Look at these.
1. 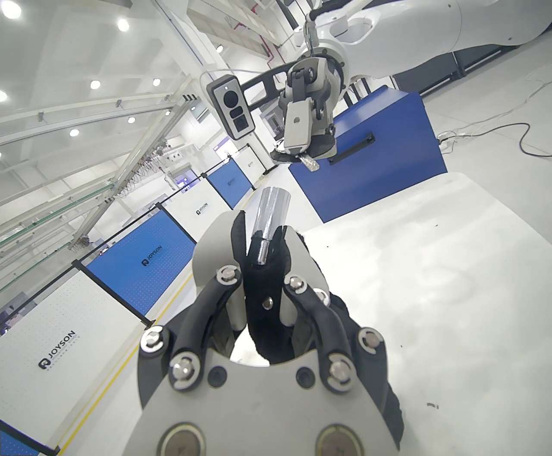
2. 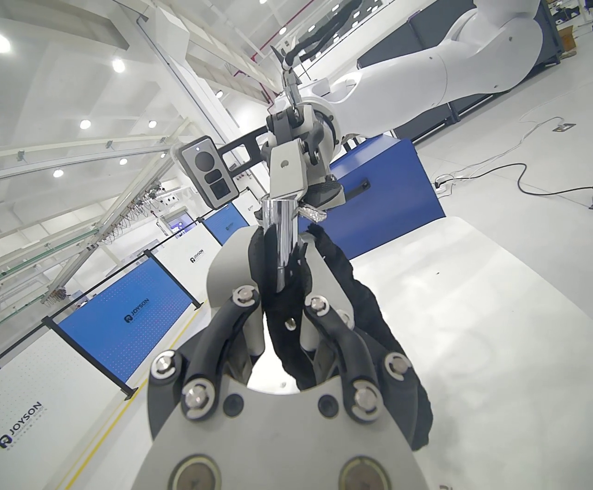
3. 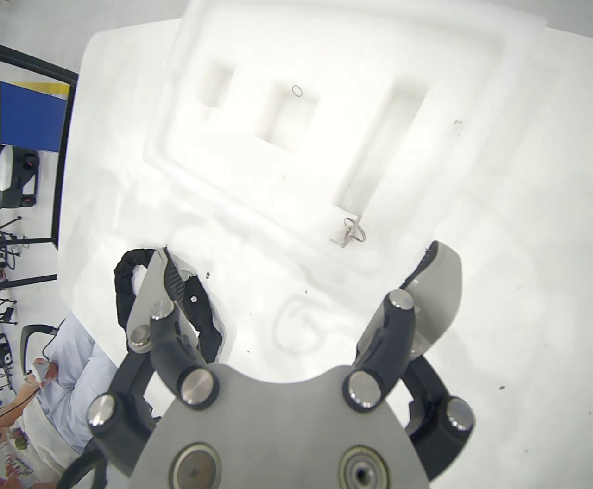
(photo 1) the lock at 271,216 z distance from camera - 13 cm
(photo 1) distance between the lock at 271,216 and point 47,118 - 534 cm
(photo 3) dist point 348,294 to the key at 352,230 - 7 cm
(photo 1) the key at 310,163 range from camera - 17 cm
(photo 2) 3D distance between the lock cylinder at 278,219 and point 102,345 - 318 cm
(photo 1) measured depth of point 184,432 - 5 cm
